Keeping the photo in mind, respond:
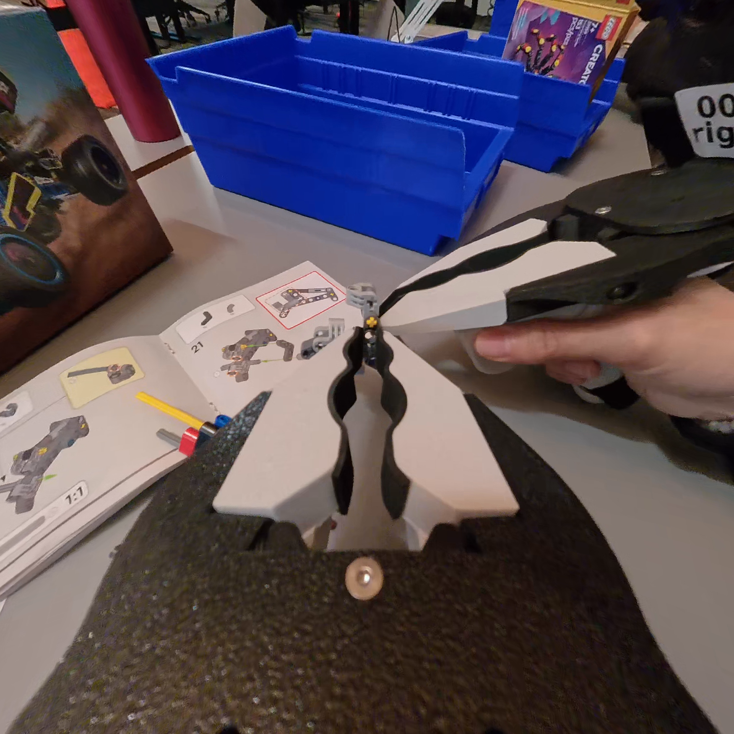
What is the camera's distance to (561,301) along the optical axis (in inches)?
4.77

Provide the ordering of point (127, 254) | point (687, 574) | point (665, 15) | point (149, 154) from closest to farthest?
1. point (665, 15)
2. point (687, 574)
3. point (127, 254)
4. point (149, 154)

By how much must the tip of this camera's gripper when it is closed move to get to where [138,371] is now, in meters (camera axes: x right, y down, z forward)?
(-0.140, 0.017, 0.036)

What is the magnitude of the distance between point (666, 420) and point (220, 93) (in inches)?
16.09

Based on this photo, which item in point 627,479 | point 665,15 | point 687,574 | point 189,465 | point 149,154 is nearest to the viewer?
point 189,465

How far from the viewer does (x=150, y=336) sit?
0.214m

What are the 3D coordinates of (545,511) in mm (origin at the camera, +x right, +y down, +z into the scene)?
(37, 30, 64)

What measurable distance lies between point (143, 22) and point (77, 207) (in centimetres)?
229.6

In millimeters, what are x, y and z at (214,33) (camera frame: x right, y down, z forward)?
(-1865, -4078, 3769)

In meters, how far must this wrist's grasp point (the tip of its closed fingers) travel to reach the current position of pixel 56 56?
0.229

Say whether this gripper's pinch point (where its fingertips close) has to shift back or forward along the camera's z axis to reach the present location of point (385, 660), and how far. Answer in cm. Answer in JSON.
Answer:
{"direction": "back", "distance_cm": 11.1}

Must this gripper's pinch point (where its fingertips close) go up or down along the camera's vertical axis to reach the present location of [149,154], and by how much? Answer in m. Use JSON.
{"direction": "up", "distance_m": 0.252}

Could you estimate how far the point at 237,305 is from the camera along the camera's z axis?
9.29 inches

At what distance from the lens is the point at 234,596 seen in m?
0.048

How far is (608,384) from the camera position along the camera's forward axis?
0.178 metres

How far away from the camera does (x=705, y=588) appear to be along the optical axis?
0.145 meters

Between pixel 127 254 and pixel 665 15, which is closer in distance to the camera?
pixel 665 15

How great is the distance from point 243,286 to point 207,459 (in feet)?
0.691

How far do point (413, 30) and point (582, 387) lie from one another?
3.714ft

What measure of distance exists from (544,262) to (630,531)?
0.146 m

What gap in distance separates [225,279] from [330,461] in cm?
23.5

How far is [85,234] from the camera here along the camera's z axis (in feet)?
0.679

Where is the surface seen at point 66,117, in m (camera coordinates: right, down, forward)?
(-0.174, -0.145, 0.179)

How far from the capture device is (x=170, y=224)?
0.986ft

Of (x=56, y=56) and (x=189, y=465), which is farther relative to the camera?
(x=56, y=56)

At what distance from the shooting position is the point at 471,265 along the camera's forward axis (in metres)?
0.155

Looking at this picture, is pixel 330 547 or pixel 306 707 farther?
pixel 330 547
